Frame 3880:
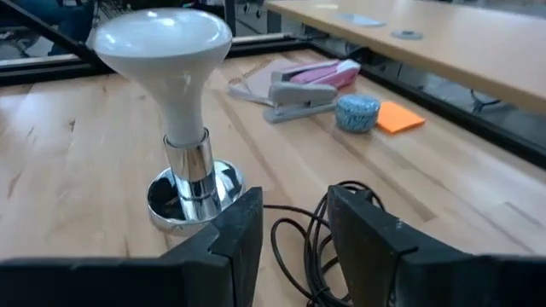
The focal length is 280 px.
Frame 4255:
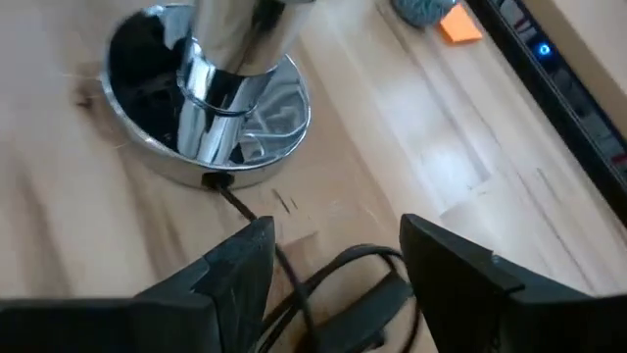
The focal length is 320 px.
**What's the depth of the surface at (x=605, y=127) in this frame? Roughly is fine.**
Somewhere near 39 centimetres.

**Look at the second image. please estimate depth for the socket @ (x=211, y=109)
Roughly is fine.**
14 centimetres from the camera.

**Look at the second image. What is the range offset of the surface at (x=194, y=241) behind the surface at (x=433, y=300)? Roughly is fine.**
That's about 5 centimetres.

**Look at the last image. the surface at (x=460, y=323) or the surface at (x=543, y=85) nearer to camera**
the surface at (x=460, y=323)

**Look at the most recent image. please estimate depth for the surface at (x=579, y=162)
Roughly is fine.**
About 36 centimetres from the camera.

